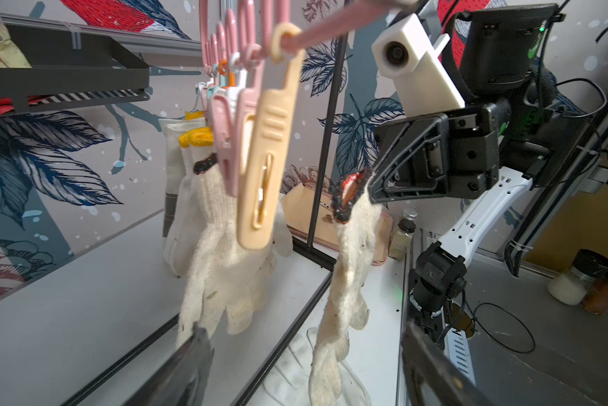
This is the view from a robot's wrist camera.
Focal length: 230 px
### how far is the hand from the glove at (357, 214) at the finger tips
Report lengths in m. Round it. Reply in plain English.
The fingertips are 0.09 m from the glove at (357, 214).

